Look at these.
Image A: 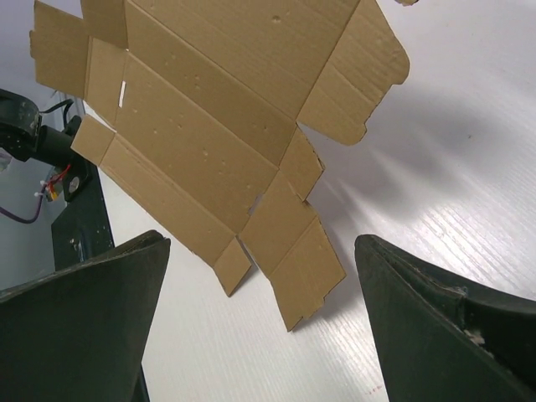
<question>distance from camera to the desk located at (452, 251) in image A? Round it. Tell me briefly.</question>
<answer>22 cm from the camera.</answer>
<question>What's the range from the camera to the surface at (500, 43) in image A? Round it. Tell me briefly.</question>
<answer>The camera is 25 cm from the surface at (500, 43) in image A.</answer>
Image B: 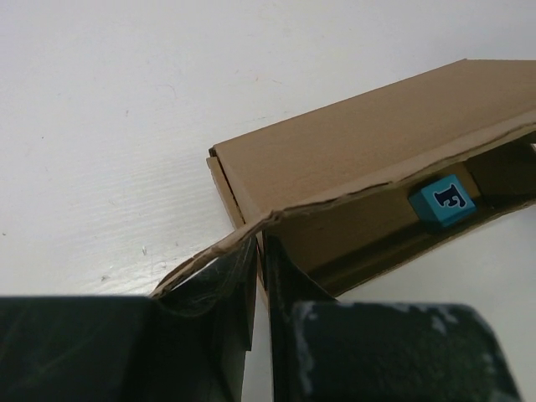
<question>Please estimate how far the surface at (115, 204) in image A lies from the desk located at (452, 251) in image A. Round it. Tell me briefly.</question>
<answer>approx 43 cm</answer>
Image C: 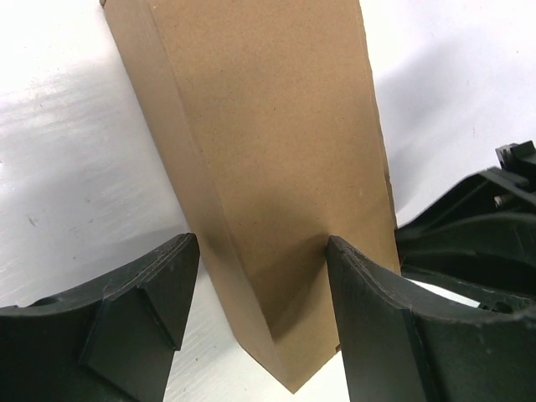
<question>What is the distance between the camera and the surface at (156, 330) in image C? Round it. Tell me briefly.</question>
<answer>10 cm or so.</answer>
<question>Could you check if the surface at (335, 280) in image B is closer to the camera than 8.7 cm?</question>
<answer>No</answer>
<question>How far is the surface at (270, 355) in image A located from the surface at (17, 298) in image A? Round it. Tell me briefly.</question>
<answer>It comes to 24 cm.</answer>
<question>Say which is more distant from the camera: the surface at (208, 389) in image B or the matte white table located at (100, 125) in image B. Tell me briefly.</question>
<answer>That would be the matte white table located at (100, 125) in image B.</answer>
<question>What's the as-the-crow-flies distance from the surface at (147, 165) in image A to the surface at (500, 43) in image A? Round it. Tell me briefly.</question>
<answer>Best guess: 33 cm.</answer>
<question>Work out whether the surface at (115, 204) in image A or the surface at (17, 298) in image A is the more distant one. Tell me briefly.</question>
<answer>The surface at (115, 204) in image A lies farther out.</answer>
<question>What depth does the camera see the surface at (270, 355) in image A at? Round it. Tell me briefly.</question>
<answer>That's 27 cm.</answer>
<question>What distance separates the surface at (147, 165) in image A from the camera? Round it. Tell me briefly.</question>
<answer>Depth: 34 cm.</answer>
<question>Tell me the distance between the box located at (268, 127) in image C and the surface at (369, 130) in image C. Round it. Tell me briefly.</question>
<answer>That's roughly 6 cm.</answer>
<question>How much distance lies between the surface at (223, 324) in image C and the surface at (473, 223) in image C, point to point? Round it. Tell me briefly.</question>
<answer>~14 cm</answer>
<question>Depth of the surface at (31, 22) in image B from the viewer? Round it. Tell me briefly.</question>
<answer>Depth: 25 cm.</answer>
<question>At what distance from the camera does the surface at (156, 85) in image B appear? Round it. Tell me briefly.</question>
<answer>About 24 cm.</answer>
